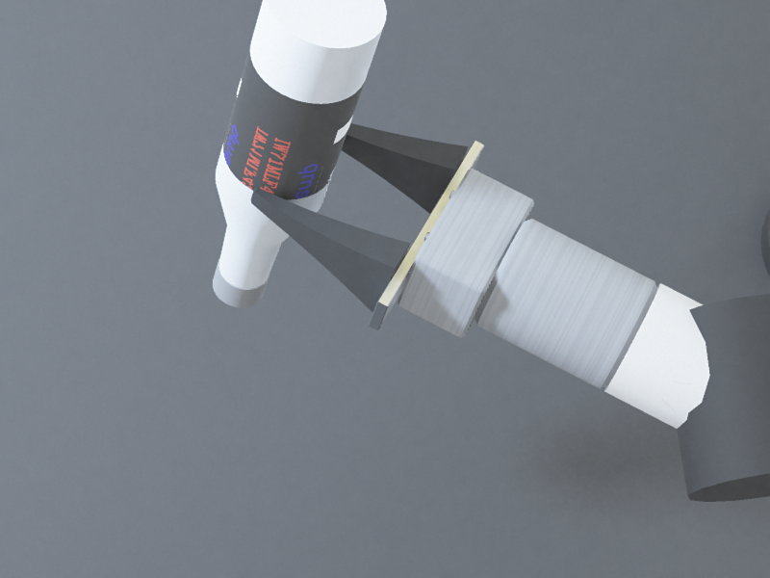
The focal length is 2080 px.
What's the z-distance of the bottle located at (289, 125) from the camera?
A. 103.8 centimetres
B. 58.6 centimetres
A
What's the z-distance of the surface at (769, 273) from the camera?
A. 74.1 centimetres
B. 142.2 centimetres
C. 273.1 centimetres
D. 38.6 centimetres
B
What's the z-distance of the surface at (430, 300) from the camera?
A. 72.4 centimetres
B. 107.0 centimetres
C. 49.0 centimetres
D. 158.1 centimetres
B
